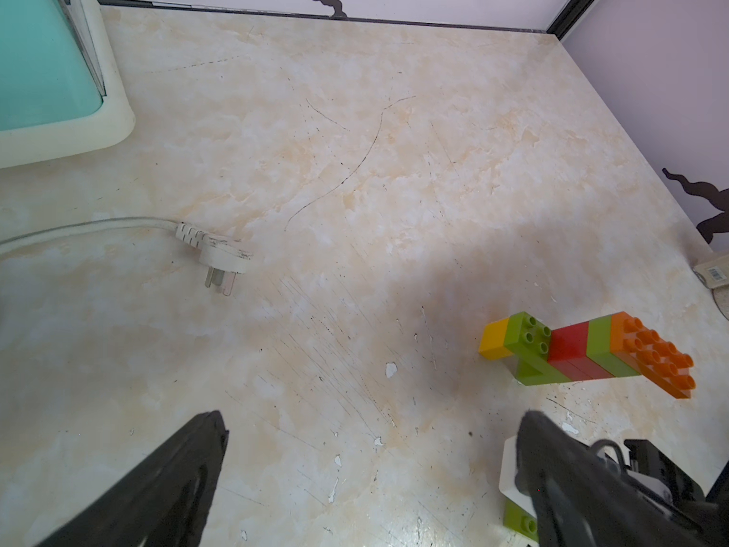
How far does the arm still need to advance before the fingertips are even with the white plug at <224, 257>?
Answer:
15.6 centimeters
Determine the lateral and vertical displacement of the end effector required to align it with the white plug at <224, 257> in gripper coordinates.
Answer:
10.9 centimeters left, then 2.8 centimeters down
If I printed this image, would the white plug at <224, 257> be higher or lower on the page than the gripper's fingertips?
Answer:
higher
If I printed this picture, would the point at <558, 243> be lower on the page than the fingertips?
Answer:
no
